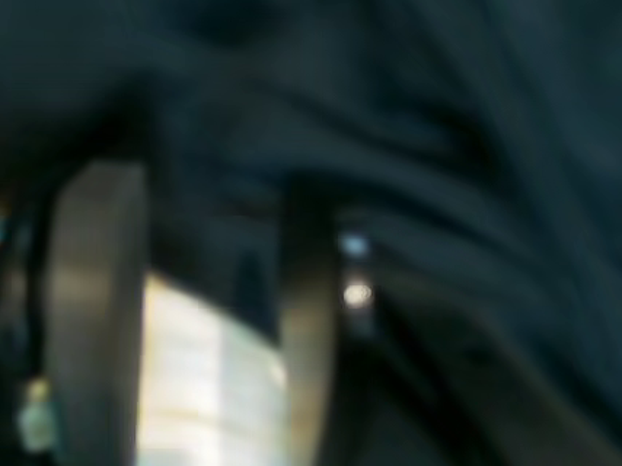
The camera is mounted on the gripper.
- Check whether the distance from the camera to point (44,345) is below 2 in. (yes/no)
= No.
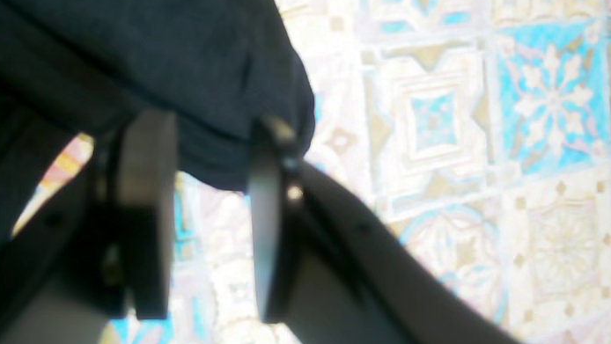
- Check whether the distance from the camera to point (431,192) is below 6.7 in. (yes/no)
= No.
